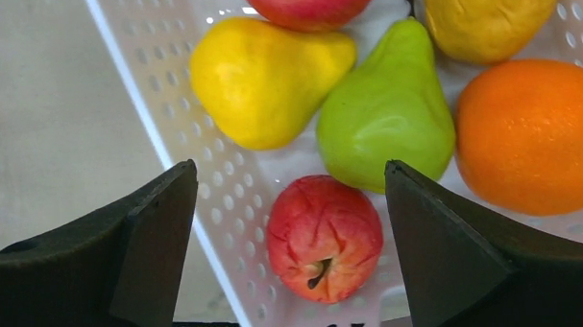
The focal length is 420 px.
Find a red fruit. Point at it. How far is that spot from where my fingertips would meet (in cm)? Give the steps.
Where the fingertips would meet: at (290, 180), depth ~ 14.8 cm
Red fruit: at (323, 237), depth ~ 20.6 cm
Forward = object depth - fingertip depth = 20.6 - 14.8 = 5.8 cm
Right of the fingertips ~ 1.5 cm
Down from the fingertips ~ 3.8 cm
Distance = sqrt(forward**2 + right**2 + down**2) = sqrt(5.8**2 + 1.5**2 + 3.8**2) = 7.1 cm
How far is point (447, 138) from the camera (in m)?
0.189
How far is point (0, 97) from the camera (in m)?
0.314
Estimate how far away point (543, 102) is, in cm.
17.4
